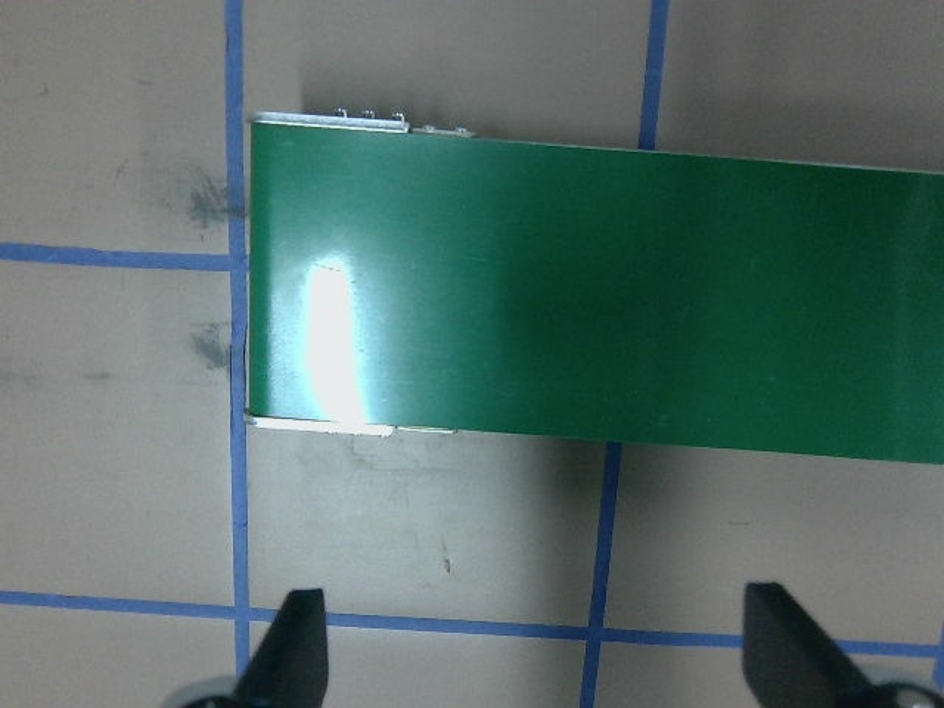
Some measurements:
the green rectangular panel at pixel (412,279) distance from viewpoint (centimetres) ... 35
